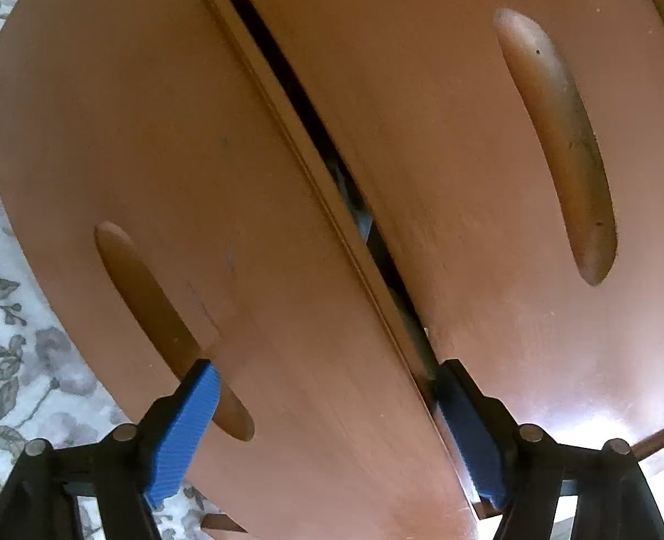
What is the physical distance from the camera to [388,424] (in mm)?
106

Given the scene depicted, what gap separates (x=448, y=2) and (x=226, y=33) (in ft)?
0.22

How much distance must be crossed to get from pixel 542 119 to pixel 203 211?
0.11 m

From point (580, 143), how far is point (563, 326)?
0.07 m

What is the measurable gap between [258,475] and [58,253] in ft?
0.45

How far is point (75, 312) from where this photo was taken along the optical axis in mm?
123

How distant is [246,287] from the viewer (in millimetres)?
96

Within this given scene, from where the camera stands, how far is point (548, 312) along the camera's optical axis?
108mm

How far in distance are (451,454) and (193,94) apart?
0.14 metres

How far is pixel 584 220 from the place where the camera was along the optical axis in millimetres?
94

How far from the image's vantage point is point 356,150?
0.335ft

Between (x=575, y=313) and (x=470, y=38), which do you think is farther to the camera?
(x=575, y=313)

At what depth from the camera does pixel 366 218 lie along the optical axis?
0.11 metres

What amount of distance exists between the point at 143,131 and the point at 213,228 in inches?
1.48

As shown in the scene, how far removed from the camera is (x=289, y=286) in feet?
0.30

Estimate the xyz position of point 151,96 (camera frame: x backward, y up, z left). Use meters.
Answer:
(-0.079, 0.050, 0.051)

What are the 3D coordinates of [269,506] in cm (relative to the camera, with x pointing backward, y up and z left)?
(-15.2, -13.0, 3.3)

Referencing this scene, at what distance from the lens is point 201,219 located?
0.09 meters

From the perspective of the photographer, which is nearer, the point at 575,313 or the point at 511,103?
the point at 511,103

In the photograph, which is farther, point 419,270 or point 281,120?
point 419,270

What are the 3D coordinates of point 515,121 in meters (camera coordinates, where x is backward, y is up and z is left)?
(-0.087, 0.046, -0.057)
